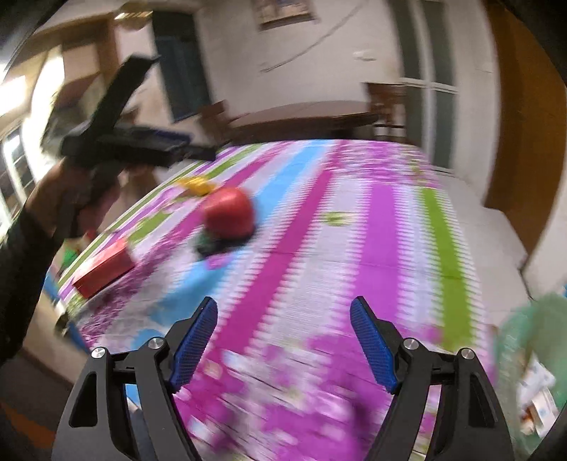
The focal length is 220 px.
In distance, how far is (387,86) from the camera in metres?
1.479

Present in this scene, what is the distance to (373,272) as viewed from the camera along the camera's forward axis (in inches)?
8.36

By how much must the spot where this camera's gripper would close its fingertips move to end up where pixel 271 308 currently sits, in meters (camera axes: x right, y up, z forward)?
(-0.012, -0.027, 0.073)

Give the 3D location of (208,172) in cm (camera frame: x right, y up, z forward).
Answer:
(-21.9, 20.7, 59.4)

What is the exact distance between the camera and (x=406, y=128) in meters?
1.811

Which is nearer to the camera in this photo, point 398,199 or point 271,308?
point 271,308

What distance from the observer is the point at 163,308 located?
0.722ft

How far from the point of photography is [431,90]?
1414 millimetres

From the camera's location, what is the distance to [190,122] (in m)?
1.735

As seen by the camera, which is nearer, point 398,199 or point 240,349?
point 240,349

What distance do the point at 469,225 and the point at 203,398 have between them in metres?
1.877

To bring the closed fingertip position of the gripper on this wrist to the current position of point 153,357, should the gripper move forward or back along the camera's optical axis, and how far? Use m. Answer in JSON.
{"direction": "back", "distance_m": 0.068}

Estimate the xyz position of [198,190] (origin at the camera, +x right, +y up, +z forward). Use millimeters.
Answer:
(-184, 113, 440)

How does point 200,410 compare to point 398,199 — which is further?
point 398,199

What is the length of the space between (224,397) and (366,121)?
1367mm

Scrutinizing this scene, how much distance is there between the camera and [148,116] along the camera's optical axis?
125.6 cm

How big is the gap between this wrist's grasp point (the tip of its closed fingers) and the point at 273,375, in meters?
0.072

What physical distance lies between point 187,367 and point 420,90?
255.3 cm

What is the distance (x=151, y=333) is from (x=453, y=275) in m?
0.336

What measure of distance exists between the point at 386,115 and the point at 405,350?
2295 millimetres

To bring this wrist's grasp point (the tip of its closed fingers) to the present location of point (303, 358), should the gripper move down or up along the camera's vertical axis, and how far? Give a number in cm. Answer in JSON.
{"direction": "down", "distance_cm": 5.7}

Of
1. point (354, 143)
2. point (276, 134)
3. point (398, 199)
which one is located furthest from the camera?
point (276, 134)

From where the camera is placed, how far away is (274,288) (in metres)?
0.220

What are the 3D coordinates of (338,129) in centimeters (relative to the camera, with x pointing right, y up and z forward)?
(29.6, 59.8, 101.5)

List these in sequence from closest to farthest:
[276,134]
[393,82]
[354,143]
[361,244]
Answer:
1. [361,244]
2. [354,143]
3. [276,134]
4. [393,82]

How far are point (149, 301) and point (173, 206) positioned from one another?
0.274m

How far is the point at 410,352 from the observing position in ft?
0.210
